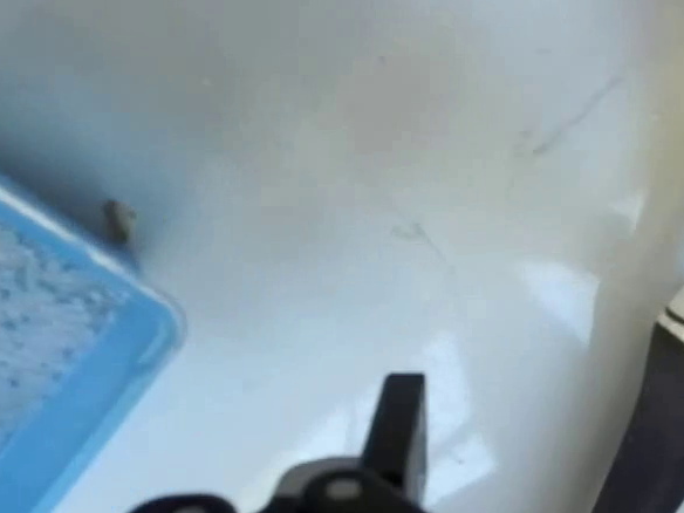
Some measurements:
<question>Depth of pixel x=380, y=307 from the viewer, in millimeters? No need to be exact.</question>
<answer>187</answer>
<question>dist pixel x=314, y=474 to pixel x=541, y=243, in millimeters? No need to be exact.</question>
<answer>89</answer>
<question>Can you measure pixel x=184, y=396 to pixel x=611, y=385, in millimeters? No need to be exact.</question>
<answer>98</answer>
